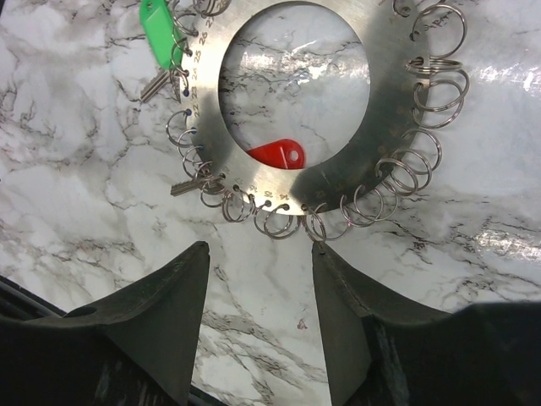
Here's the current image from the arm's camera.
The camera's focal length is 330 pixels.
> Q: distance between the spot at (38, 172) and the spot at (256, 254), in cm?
approx. 23.7 cm
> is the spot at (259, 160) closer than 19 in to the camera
yes
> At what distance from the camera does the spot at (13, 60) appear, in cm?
approx. 28.4 cm
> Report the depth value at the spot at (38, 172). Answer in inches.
approx. 12.3 in
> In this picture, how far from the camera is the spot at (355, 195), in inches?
approx. 7.1 in
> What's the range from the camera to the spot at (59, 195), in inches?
approx. 12.1 in
